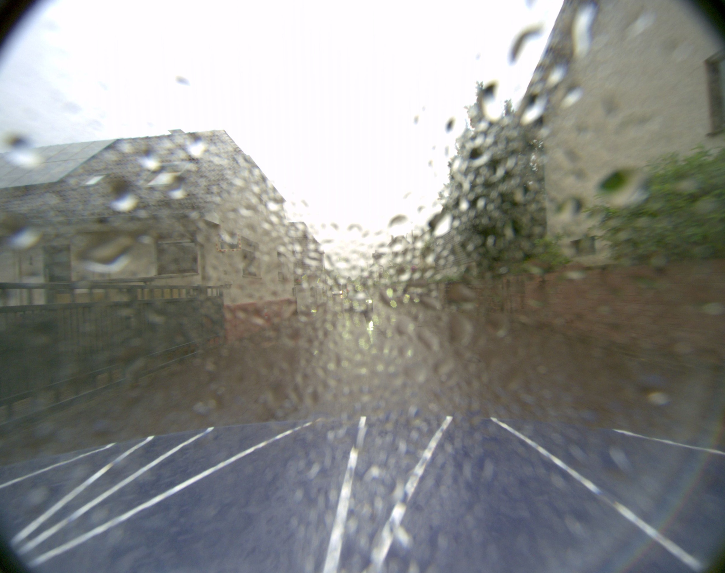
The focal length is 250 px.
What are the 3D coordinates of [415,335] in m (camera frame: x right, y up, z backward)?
(1.61, -1.46, -8.01)

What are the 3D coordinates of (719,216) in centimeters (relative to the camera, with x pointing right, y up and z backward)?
(432, 89, -309)

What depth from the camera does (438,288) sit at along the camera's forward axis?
1525 cm

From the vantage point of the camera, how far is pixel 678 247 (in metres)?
3.47

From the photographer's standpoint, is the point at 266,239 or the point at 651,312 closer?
the point at 651,312

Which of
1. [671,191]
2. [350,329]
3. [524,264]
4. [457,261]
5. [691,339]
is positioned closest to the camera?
[691,339]

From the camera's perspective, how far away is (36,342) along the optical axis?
310 cm

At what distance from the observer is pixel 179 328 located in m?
5.44

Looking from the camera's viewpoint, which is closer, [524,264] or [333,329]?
[524,264]

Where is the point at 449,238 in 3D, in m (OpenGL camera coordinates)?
(5.58, 3.29, -16.58)

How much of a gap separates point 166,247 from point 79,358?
4.61 metres

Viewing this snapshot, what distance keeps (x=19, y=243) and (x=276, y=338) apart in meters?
7.88

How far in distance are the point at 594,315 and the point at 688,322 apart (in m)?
1.42

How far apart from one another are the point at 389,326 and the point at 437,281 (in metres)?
7.72

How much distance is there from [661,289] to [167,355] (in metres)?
8.65

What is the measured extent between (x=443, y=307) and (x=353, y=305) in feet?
17.2

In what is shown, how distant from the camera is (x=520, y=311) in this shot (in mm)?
7381

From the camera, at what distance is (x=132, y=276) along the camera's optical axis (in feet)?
24.0

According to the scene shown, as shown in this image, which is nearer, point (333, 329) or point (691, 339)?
point (691, 339)

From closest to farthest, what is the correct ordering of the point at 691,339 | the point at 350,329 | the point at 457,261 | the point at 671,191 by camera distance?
the point at 691,339 < the point at 671,191 < the point at 350,329 < the point at 457,261

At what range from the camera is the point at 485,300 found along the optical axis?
9.37m

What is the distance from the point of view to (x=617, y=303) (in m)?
4.58

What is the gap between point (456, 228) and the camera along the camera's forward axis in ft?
30.9
